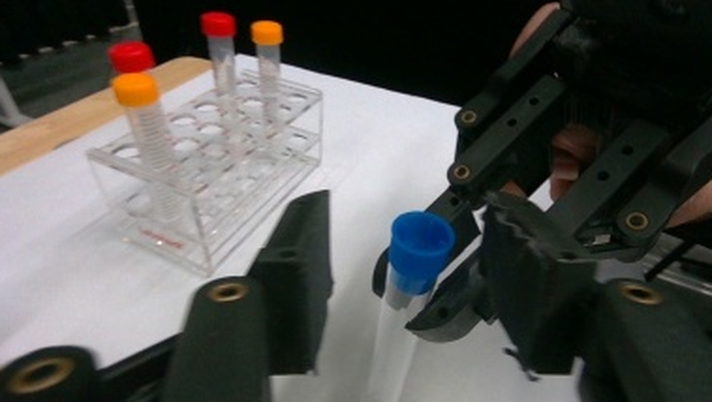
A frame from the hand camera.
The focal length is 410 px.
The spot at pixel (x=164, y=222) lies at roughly 27.1 cm from the camera.
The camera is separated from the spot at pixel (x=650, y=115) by 12.0 cm.
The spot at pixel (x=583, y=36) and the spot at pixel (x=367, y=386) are 19.2 cm apart.
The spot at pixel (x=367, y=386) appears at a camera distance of 22.1 cm.
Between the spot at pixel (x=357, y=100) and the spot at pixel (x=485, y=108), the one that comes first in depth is the spot at pixel (x=485, y=108).
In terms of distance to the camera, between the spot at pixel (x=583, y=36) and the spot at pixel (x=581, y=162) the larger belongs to the spot at pixel (x=581, y=162).
